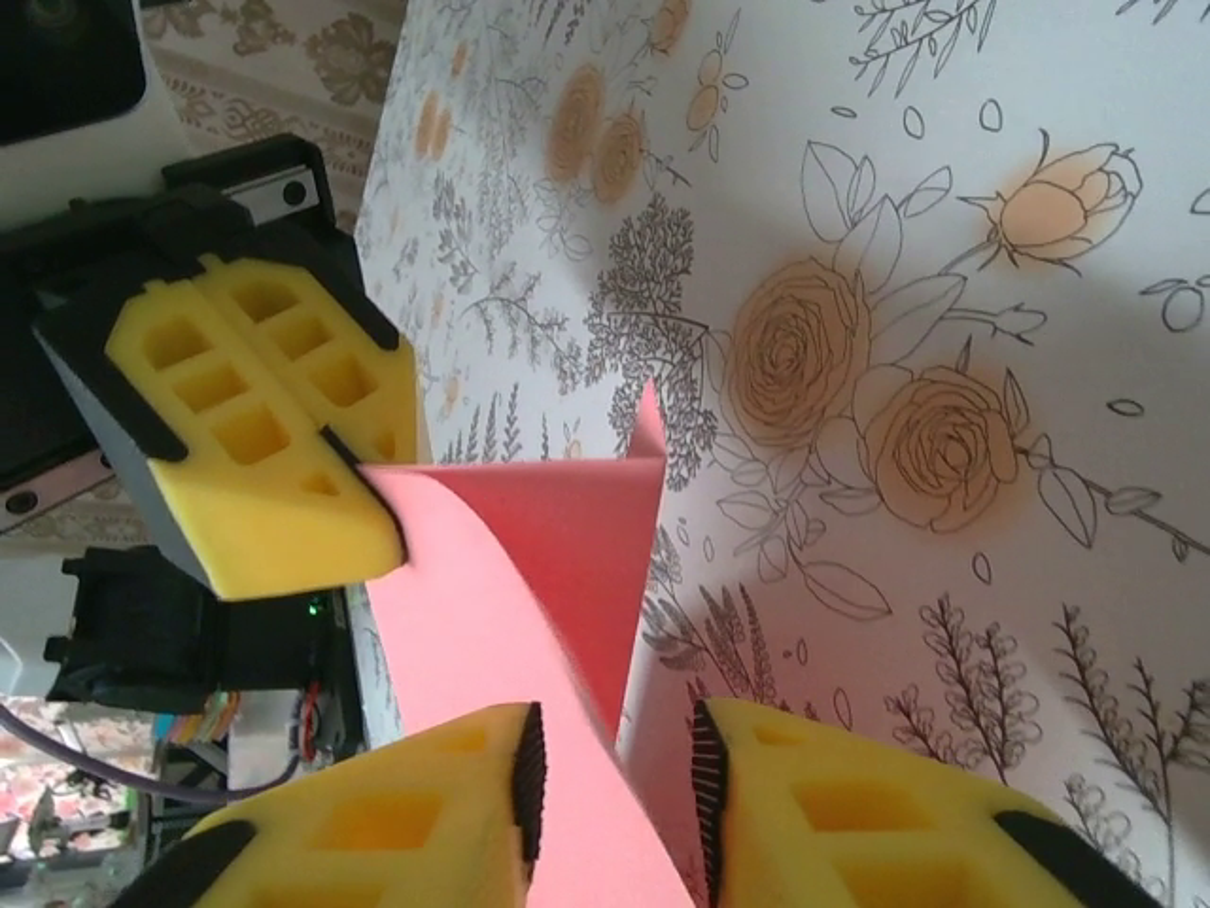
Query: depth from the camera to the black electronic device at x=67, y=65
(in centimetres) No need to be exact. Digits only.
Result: 12
